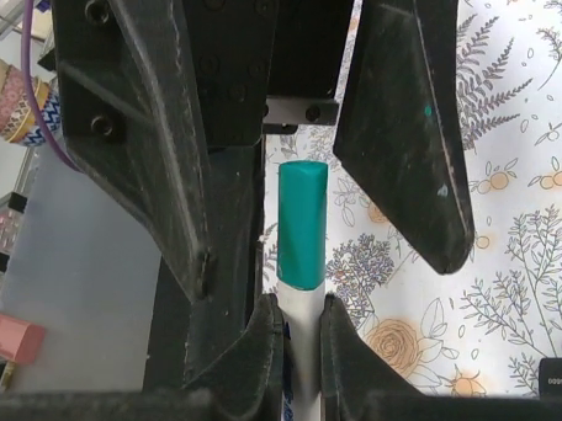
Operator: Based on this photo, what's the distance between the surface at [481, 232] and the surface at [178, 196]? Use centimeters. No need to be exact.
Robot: 25 cm.
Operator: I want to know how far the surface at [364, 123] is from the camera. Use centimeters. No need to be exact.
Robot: 15 cm.
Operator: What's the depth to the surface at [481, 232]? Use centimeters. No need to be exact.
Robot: 30 cm.
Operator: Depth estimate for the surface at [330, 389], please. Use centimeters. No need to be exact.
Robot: 8 cm.
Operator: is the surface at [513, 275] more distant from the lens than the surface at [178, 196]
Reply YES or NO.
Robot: YES.
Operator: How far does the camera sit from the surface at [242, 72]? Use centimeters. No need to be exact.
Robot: 16 cm.
